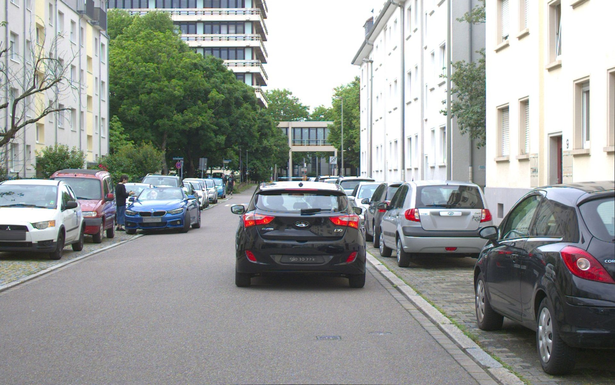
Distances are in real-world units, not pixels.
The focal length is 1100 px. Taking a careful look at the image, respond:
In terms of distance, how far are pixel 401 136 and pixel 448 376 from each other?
50211 mm

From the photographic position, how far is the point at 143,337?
414 inches

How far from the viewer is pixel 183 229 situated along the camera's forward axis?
3124 centimetres

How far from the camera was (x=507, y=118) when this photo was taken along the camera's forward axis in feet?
102

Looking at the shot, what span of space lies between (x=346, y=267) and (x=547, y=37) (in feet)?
44.9

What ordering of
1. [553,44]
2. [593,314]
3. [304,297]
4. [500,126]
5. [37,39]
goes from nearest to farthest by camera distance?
[593,314] < [304,297] < [553,44] < [500,126] < [37,39]

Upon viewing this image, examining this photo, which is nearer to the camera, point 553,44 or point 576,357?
point 576,357

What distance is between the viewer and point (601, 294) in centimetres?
798

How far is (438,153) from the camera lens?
147 ft

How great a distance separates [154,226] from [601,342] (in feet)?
79.3

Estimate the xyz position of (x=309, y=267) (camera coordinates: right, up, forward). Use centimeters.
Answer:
(5, -101, 1420)

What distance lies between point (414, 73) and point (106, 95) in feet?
107

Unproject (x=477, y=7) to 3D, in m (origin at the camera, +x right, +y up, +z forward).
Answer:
(6.12, 6.39, 39.11)

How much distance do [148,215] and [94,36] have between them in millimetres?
45337

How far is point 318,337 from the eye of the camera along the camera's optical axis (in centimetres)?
1062

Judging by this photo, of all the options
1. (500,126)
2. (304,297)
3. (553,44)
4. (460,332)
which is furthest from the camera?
(500,126)

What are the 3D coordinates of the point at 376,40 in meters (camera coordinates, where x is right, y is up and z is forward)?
(4.52, 9.31, 69.58)

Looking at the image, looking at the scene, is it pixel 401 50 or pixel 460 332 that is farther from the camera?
pixel 401 50

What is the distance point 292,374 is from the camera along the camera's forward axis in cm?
858

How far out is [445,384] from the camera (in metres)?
8.16

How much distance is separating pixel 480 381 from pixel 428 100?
4042 centimetres

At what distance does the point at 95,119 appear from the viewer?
74386 mm

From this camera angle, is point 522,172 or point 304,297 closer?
point 304,297
